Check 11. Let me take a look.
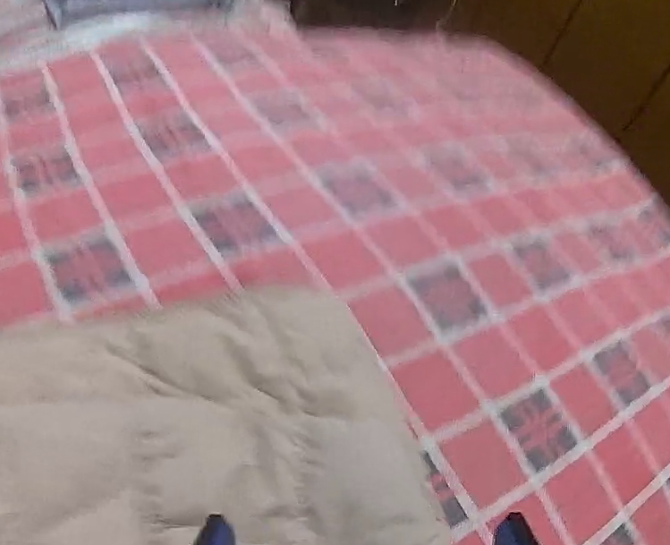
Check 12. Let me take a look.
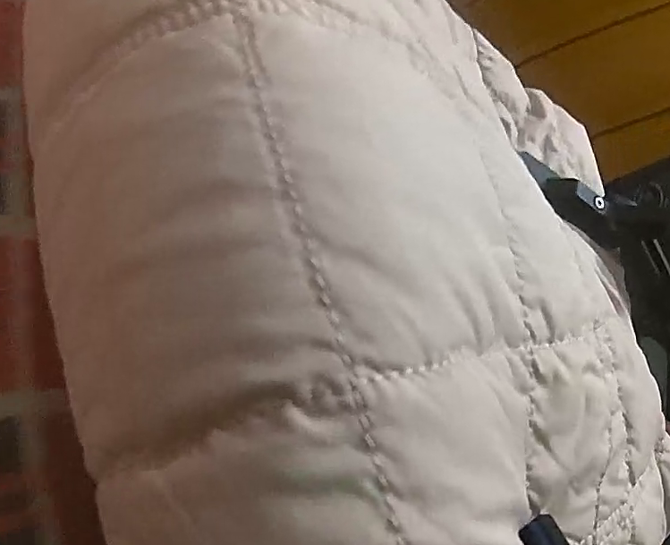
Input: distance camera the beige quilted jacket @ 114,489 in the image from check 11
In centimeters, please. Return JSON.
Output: {"estimate_cm": 22.0}
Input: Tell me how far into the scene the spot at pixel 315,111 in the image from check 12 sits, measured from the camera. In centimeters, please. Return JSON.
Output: {"estimate_cm": 8.3}
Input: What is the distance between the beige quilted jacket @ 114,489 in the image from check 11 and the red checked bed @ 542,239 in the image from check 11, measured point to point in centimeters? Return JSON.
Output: {"estimate_cm": 35.4}
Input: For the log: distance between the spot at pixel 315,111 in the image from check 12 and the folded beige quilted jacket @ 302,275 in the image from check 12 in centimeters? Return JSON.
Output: {"estimate_cm": 2.7}
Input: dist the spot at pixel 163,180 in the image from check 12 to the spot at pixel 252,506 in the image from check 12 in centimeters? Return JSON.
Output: {"estimate_cm": 4.8}
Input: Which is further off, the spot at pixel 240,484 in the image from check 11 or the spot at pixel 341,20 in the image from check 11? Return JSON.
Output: {"estimate": "spot at pixel 341,20 in the image from check 11"}
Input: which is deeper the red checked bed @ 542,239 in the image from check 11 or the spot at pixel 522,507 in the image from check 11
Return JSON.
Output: {"estimate": "red checked bed @ 542,239 in the image from check 11"}
